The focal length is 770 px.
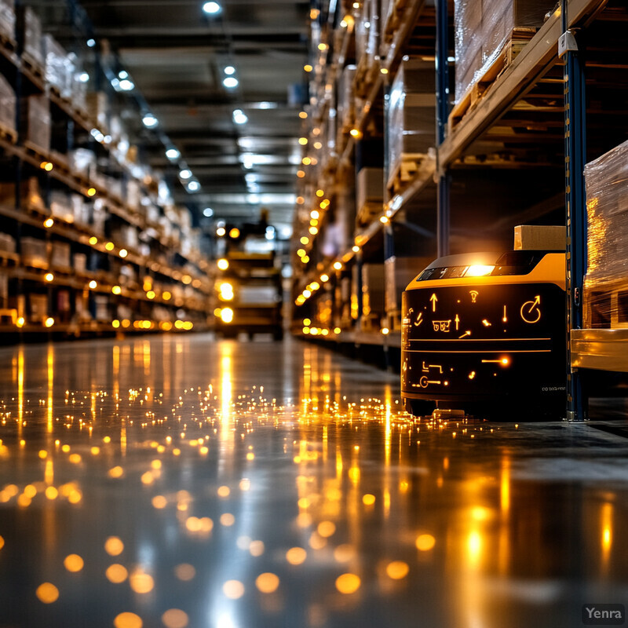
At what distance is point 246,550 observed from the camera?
4.10ft

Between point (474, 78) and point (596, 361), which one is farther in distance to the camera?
point (474, 78)

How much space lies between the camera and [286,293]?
4753 cm

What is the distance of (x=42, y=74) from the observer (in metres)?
12.2

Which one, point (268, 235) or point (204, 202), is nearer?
point (268, 235)

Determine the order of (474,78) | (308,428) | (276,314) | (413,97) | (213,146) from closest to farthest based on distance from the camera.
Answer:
1. (308,428)
2. (474,78)
3. (413,97)
4. (276,314)
5. (213,146)

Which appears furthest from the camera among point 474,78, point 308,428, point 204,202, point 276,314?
point 204,202

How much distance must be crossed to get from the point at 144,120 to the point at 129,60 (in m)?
3.41

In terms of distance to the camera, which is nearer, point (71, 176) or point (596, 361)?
point (596, 361)

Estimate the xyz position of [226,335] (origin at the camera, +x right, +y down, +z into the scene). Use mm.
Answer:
(-2192, 541, 19297)

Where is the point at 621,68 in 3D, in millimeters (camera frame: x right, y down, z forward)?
(1490, -1189, 3734)

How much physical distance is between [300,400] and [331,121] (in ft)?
23.2

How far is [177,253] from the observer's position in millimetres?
29562

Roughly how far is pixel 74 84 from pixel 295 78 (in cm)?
663

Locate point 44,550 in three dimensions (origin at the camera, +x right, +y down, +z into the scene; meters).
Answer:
(-0.44, 0.39, 1.27)

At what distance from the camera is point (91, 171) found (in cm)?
1560

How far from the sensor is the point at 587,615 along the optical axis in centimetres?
100

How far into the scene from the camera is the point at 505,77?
327 cm

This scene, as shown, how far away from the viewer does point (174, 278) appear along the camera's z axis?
1112 inches

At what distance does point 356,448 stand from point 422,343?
0.89 meters

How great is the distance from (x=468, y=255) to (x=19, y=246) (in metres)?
10.5

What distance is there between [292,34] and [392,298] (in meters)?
12.6

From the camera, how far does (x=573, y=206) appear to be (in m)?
2.75
